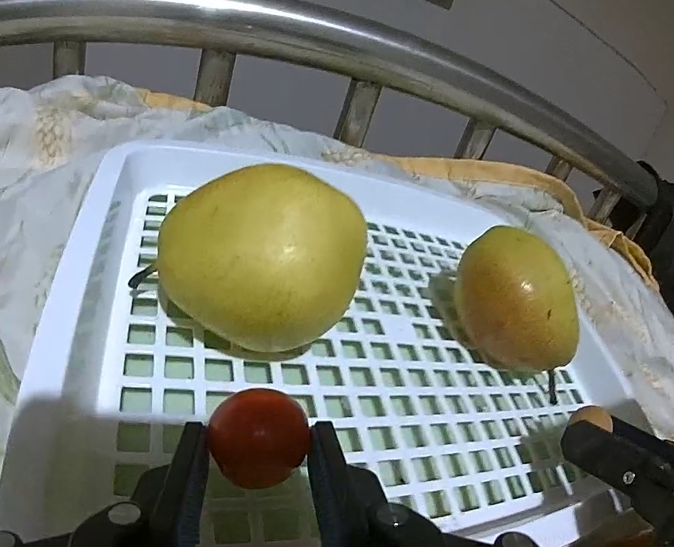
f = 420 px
Operator: Is it the small brown fruit seen at column 590, row 418 or pixel column 542, row 301 that's closer to the camera?
Robot: small brown fruit seen at column 590, row 418
Operator: What's the distance from my viewpoint to pixel column 81, row 230? Report lengths in metres. Just the number.
Robot: 0.154
Operator: What's the z-distance of the white slotted tray seen at column 70, row 292 from the camera? Report lengths in metres. Just the number.
Robot: 0.127
Operator: Can you tell how far the small red fruit seen at column 258, row 437 is from the camera? Report lengths in metres. Just the number.
Robot: 0.103
Operator: which is deeper pixel column 495, row 277 or the steel bed rail seen at column 154, row 9
Robot: steel bed rail seen at column 154, row 9
Operator: Determine whether pixel column 33, row 195 or pixel column 110, row 143 is closer to the camera.
Robot: pixel column 33, row 195
